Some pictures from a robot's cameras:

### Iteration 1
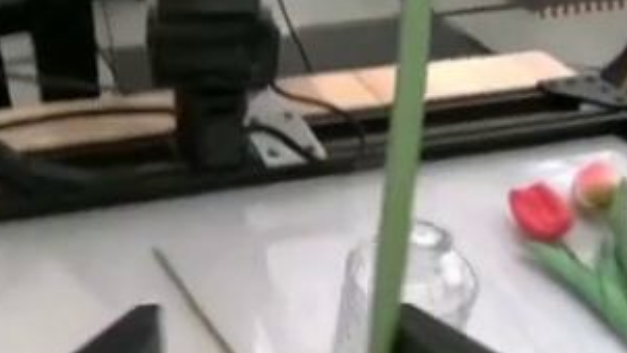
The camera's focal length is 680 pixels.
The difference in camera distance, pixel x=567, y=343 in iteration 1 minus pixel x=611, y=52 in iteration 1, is -255.4 centimeters.

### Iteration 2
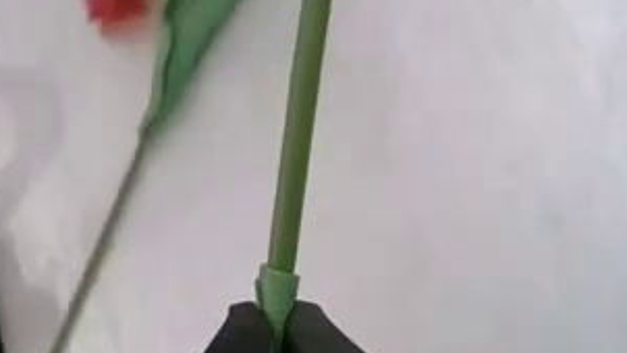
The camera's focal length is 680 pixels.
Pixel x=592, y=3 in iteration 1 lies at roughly 345.7 centimeters from the camera.

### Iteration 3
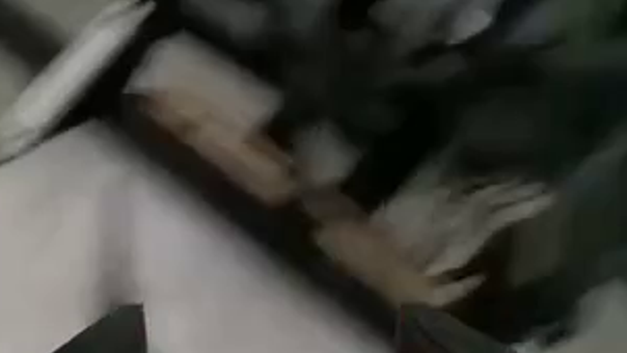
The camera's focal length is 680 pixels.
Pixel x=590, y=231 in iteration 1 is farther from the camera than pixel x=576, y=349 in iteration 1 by 8.7 centimeters.
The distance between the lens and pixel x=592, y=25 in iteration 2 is 24.8 centimeters.
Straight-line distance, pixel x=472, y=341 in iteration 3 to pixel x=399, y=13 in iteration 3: 16.6 centimeters.
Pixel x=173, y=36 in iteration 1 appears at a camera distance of 44.1 centimeters.
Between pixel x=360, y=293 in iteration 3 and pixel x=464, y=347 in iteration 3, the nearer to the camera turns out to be pixel x=464, y=347 in iteration 3.
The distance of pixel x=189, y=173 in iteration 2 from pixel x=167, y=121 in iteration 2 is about 3.0 centimeters.
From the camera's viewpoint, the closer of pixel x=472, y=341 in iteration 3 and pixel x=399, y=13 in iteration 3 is pixel x=472, y=341 in iteration 3.
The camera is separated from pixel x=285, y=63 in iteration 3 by 50.0 centimeters.
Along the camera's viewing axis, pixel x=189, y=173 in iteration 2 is 31.1 centimeters out.
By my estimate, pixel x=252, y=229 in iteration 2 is 29.1 centimeters from the camera.
